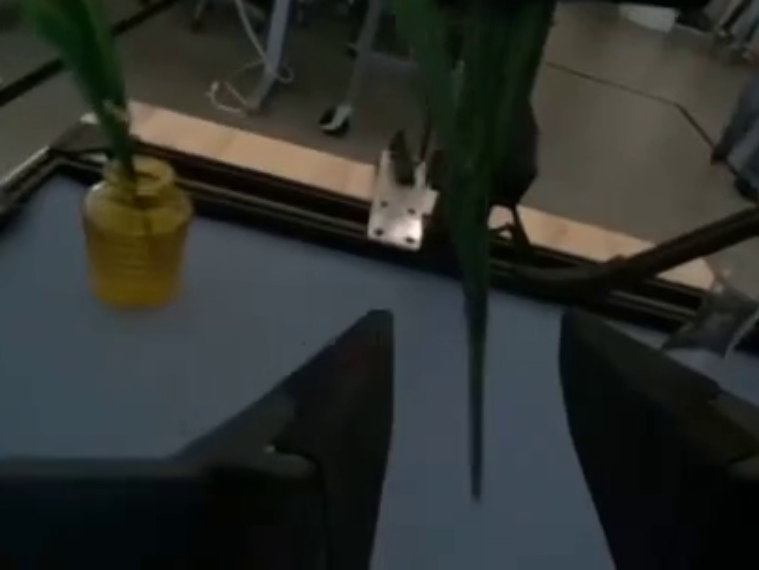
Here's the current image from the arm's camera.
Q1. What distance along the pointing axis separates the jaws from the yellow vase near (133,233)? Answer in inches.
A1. 11.5 inches

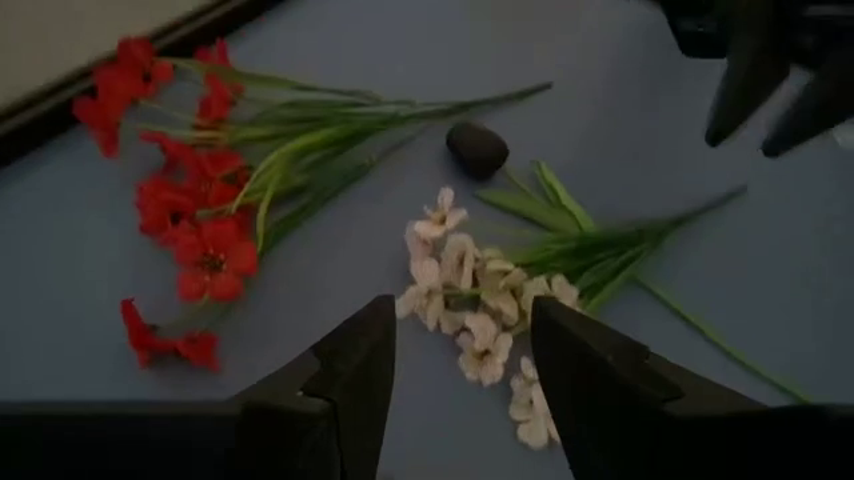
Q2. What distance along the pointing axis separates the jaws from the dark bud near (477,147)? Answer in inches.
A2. 8.5 inches

